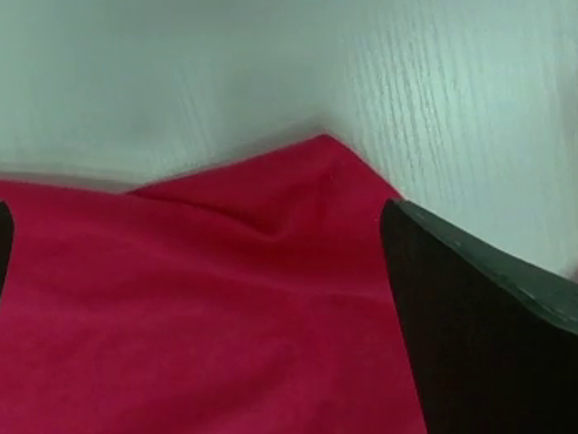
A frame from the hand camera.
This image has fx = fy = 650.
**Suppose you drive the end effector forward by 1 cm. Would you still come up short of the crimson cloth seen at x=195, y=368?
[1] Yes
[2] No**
1

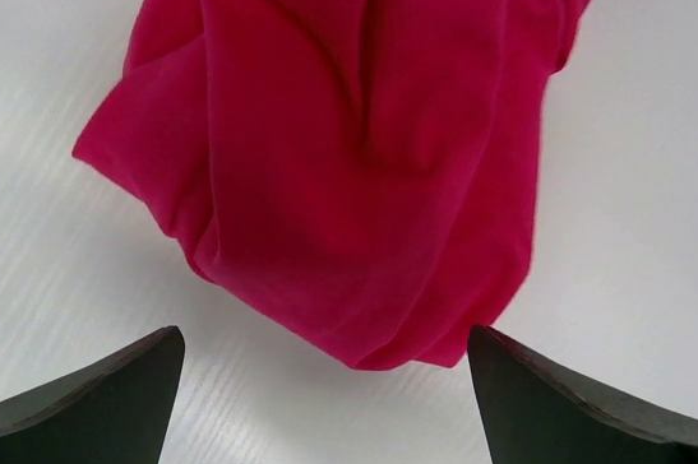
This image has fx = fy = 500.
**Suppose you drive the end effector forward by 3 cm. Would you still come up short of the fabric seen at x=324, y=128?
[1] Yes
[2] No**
1

